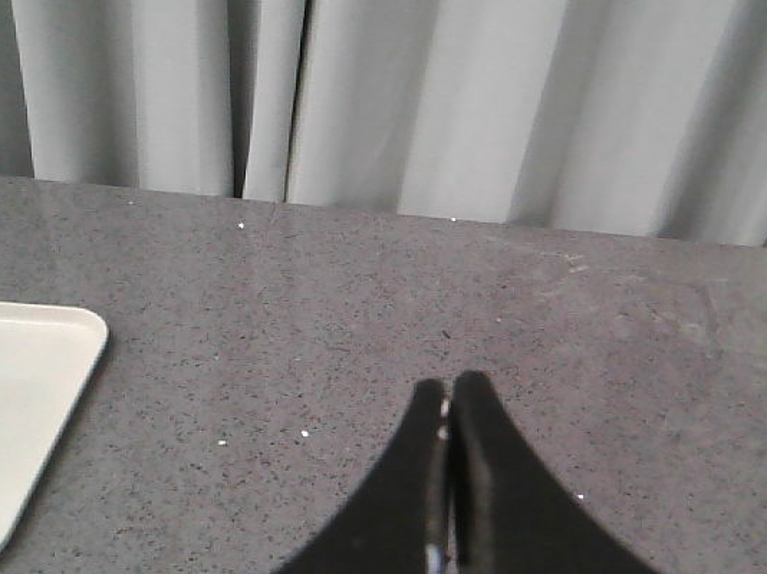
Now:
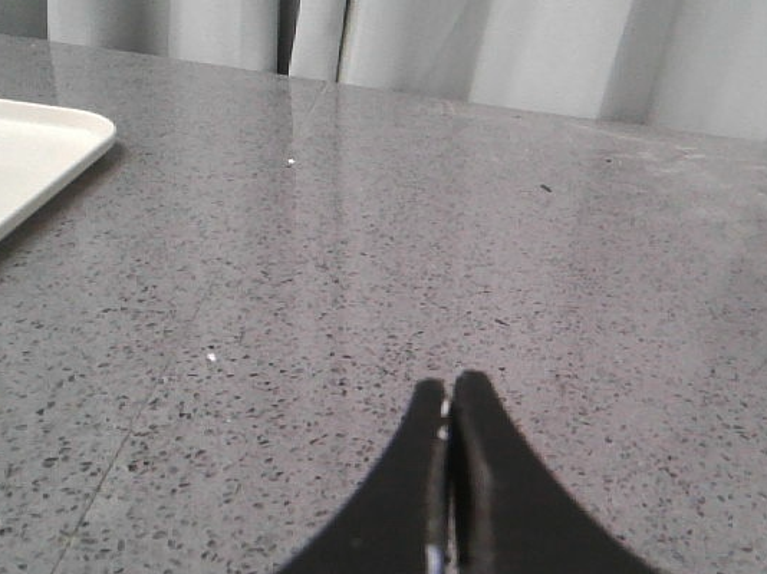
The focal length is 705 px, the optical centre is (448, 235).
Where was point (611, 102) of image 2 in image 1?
[517, 208]
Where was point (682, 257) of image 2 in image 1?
[539, 410]
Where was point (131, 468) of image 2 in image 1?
out of view
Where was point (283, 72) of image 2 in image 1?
[239, 190]
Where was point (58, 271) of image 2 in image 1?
[83, 495]
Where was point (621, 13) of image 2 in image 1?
[521, 145]
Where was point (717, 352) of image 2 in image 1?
hidden
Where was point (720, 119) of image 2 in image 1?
[609, 215]
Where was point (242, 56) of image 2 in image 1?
[202, 185]
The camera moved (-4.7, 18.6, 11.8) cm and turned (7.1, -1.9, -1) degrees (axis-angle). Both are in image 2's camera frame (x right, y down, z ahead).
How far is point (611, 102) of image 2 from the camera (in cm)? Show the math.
In image 1: (517, 208)
Lens distortion: small
With the camera's turn undone = (517, 208) rotated by (-7.1, 1.9, 1) degrees = (541, 297)
Parallax in y = 297 − 102 = 195 px
Pixels from centre = 297 − 235 = 62 px
Depth = (focal length × move down − pixels from centre × move ahead) ÷ parallax = (705 × 18.6 − 62 × 11.8) ÷ 195 = (13113 − 731.6) ÷ 195 = 12381.4 ÷ 195 = 63.5 cm
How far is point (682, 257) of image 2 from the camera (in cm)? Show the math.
In image 1: (539, 410)
Lens distortion: small
With the camera's turn undone = (539, 410) rotated by (-7.1, 1.9, 1) degrees = (563, 509)
Parallax in y = 509 − 257 = 252 px
Pixels from centre = 509 − 235 = 274 px
Depth = (focal length × move down − pixels from centre × move ahead) ÷ parallax = (705 × 18.6 − 274 × 11.8) ÷ 252 = (13113 − 3233.2) ÷ 252 = 9879.8 ÷ 252 = 39.2 cm
